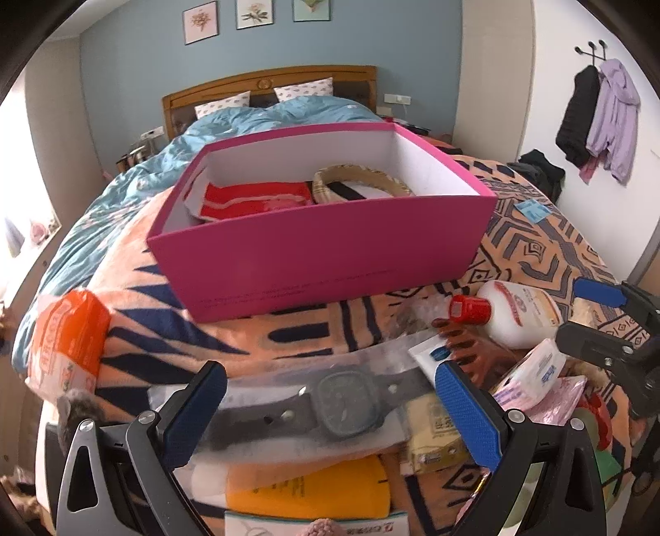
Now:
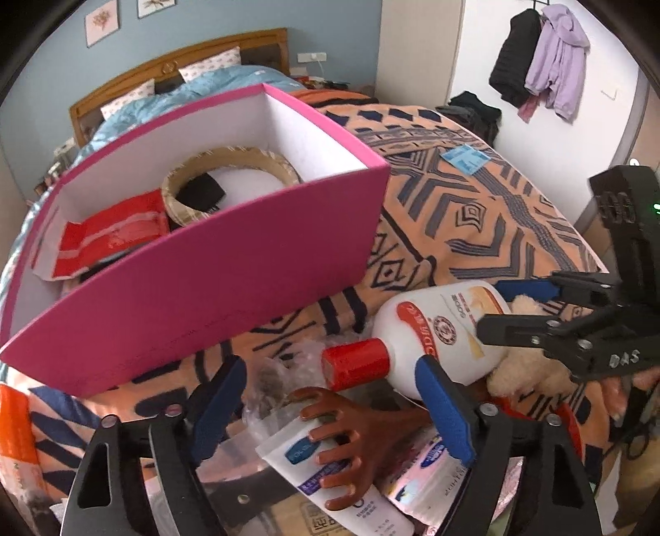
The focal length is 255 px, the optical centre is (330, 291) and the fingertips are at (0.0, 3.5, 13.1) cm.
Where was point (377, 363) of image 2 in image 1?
[485, 308]
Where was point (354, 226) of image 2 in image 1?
[464, 235]
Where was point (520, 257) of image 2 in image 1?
[567, 286]
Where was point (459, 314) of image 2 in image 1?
[527, 299]
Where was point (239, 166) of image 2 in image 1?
[365, 184]
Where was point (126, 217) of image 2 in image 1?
[275, 194]
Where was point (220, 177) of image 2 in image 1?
[353, 187]
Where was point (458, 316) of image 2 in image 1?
[526, 299]
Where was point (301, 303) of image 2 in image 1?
[424, 280]
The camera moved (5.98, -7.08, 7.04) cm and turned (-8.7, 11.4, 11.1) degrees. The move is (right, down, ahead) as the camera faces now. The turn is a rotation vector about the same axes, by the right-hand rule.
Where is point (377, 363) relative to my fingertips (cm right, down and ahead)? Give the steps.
In image 1: (485, 308)
Lens distortion: large, but it mostly cancels out here
Corrected for the turn = (485, 308) rotated by (8.7, -11.4, -11.1) degrees = (420, 246)
Shift in y = 246 - 363 = -117 px
Pixels from centre = 246 - 291 = -45 px
Depth = (focal length * move down - pixels from centre * move ahead) / shift = (255 * (-7.08) - (-45) * 7.04) / (-117) = (-1805.4 - (-316.8)) / (-117) = -1488.6 / (-117) = 12.7 cm
Right of the camera = (x - centre x) * depth / focal length = (377 - 330) * 12.7 / 255 = 2.3 cm
Down from the camera = (y - centre y) * depth / focal length = (363 - 291) * 12.7 / 255 = 3.6 cm
Offset = (right, down, depth) - fingertips = (2.3, 3.6, 12.7) - (0.0, 3.5, 13.1) = (2.3, 0.1, -0.4) cm
Would the fingertips close on that exact spot? maybe
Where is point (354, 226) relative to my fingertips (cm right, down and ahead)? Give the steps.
In image 1: (464, 235)
Lens distortion: too large to triangulate
Depth by eye: about 14.1 cm
Right of the camera = (x - centre x) * depth / focal length = (354 - 330) * 14.1 / 255 = 1.3 cm
Down from the camera = (y - centre y) * depth / focal length = (226 - 291) * 14.1 / 255 = -3.6 cm
Offset = (right, down, depth) - fingertips = (1.3, -3.6, 14.1) - (0.0, 3.5, 13.1) = (1.3, -7.1, 1.0) cm
Would the fingertips close on that exact spot? no
